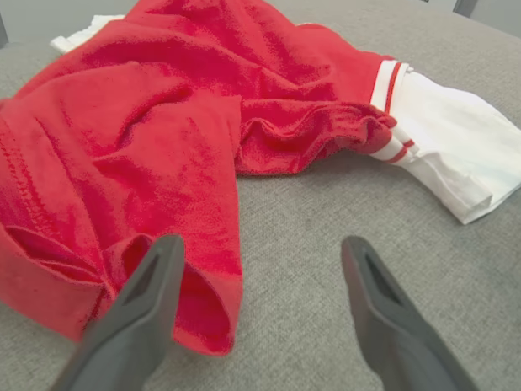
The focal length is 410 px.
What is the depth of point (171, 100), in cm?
21.2
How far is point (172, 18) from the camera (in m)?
0.268
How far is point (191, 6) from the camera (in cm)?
28.0
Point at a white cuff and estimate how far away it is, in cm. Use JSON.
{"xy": [475, 141], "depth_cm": 25.7}
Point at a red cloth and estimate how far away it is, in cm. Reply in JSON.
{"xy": [205, 93], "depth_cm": 23.7}
